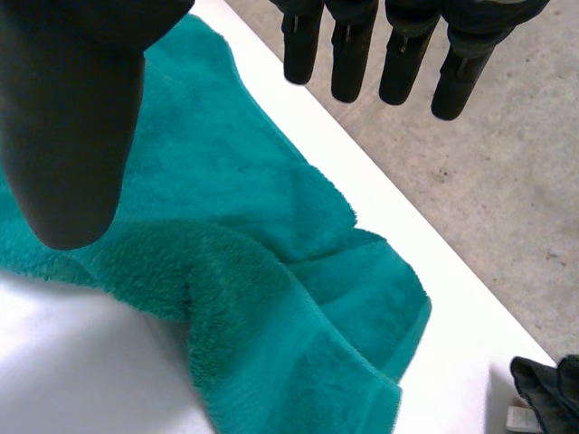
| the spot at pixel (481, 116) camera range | 22.0 inches |
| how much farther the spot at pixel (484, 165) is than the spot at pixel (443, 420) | 10.9 inches |
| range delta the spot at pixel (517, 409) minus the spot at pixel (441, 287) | -5.0 inches |
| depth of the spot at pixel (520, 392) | 13.3 inches |
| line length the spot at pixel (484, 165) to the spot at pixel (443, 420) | 16.4 inches |
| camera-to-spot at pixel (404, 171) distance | 25.2 inches |
